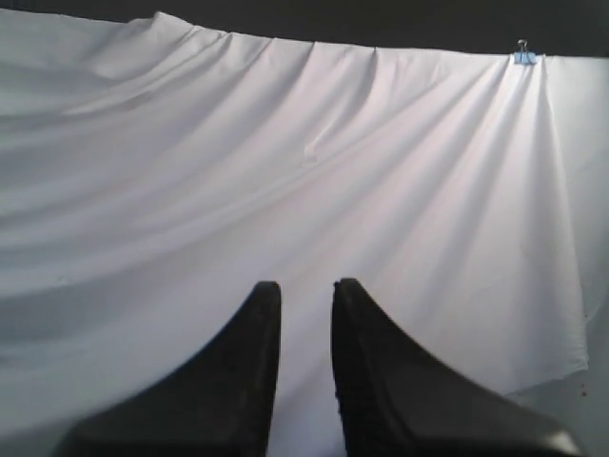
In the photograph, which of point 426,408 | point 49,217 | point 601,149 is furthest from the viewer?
point 601,149

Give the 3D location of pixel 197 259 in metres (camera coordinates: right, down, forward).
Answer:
(-0.226, 0.112, 1.006)

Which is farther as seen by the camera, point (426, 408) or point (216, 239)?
point (216, 239)

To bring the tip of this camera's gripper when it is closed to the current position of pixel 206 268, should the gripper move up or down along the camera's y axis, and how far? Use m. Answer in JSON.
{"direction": "down", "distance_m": 0.100}

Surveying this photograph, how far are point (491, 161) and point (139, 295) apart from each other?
0.822 m

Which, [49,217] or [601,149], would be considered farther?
[601,149]

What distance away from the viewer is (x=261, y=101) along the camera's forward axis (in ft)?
3.366

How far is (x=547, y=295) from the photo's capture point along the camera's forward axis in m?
1.021

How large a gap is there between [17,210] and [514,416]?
43.02 inches

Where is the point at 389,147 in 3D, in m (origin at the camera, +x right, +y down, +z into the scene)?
(0.190, -0.132, 1.027)

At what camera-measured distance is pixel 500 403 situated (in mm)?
64

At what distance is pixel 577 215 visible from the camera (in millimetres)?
1038

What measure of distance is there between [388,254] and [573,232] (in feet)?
1.339

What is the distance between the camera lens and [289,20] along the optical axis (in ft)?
3.474

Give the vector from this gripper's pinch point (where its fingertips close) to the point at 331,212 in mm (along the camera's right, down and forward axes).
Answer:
(61, -20, 899)

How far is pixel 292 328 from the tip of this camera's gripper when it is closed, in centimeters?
93.0

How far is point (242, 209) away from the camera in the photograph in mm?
1002

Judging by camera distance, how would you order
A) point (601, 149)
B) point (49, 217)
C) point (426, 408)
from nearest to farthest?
point (426, 408), point (49, 217), point (601, 149)

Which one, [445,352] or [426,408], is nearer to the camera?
[426,408]

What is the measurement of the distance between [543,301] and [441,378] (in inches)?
42.90

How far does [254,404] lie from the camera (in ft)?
0.206

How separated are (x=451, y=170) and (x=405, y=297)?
29.4 centimetres

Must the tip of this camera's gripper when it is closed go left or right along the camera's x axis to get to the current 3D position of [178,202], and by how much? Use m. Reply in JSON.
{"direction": "left", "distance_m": 0.266}

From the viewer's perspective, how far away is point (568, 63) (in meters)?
1.035

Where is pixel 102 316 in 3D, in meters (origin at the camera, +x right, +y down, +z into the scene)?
(-0.425, 0.232, 1.002)

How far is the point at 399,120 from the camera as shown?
3.353 feet

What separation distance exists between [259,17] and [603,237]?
2.966 ft
